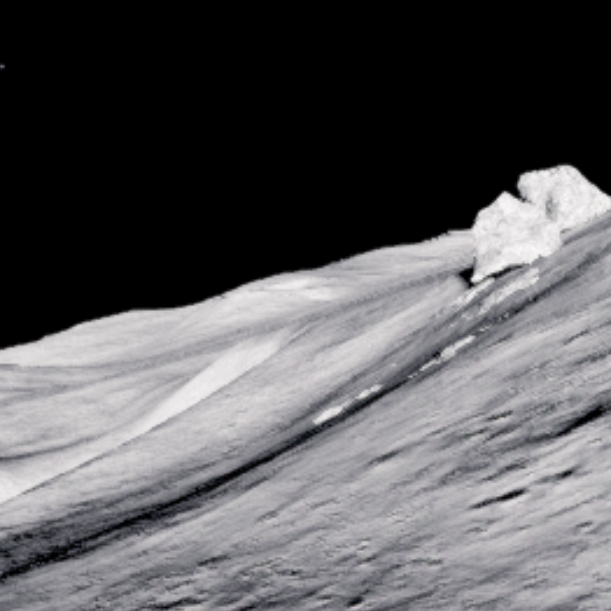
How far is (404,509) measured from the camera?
1892 centimetres

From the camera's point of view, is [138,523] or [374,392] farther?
[374,392]

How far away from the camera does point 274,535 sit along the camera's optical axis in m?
21.8

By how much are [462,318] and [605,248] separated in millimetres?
10344

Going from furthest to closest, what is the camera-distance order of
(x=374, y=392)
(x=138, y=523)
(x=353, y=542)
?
1. (x=374, y=392)
2. (x=138, y=523)
3. (x=353, y=542)

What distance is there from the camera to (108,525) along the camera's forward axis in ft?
135

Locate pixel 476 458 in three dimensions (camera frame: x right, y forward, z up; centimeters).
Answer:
(478, 2016, -433)

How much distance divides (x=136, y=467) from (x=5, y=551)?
1793 cm

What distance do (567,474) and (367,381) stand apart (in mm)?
35502

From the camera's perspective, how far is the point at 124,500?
172ft

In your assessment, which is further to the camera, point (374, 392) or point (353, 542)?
point (374, 392)

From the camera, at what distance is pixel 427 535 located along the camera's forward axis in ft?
54.8

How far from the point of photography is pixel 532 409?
21.8 meters

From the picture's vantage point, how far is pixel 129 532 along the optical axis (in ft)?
112

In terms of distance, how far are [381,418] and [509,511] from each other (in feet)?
45.9

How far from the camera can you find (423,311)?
2674 inches

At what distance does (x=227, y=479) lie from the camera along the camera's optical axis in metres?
38.2

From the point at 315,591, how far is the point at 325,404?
120 ft

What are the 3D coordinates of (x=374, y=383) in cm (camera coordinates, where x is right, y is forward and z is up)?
(452, 4830, -540)

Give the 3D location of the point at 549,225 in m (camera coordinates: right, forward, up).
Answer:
(18.85, 59.62, 5.53)

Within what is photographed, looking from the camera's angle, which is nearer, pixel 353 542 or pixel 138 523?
pixel 353 542

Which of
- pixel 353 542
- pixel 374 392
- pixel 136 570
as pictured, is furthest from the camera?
pixel 374 392

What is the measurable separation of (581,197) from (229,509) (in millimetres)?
51912
